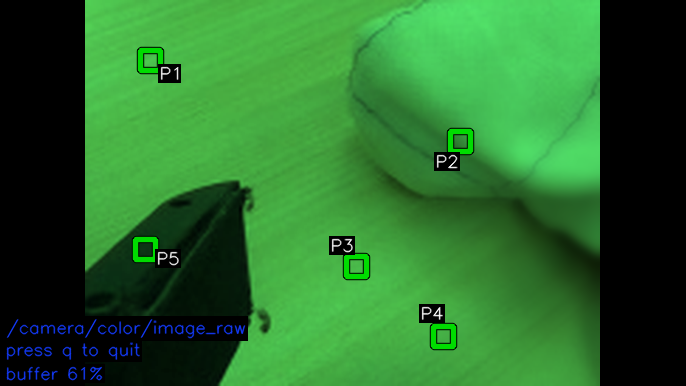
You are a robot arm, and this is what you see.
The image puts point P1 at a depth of 18.3 cm.
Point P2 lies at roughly 13.0 cm from the camera.
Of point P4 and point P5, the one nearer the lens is point P5.
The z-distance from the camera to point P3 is 14.9 cm.
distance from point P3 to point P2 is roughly 4.1 cm
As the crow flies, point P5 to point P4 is 8.2 cm.
